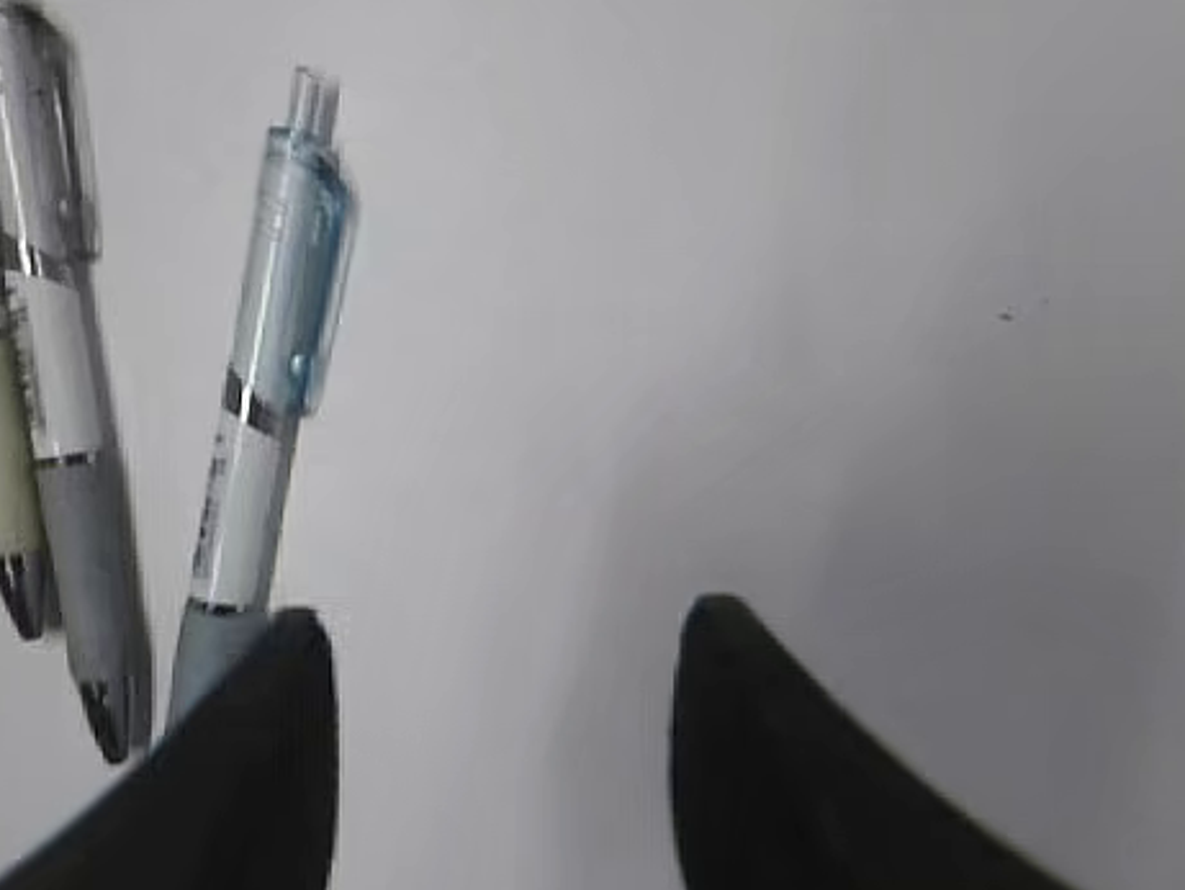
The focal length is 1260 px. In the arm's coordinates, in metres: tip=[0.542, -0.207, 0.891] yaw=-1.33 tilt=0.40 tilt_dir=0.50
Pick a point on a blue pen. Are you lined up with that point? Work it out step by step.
Blue pen: at (281, 361)
Going straight down, the gripper lands at: (556, 567)
Offset right in the picture ~ -0.046 m
Offset up in the picture ~ 0.035 m
Picture right, in the arm's axes = (cos(yaw), sin(yaw)) = (cos(-1.33), sin(-1.33)) = (0.238, -0.971)
Picture up, in the arm's axes = (-sin(yaw), cos(yaw)) = (0.971, 0.238)
Move = offset right * picture right + offset up * picture up = -0.046 * (0.238, -0.971) + 0.035 * (0.971, 0.238) = (0.023, 0.053) m
Goal = tip + move = (0.542, -0.207) + (0.023, 0.053) = (0.565, -0.154) m
Length of the move = sqrt(0.023**2 + 0.053**2) = 0.058 m
Lined up (within 0.02 m)? 0.058 >= 0.02, so no
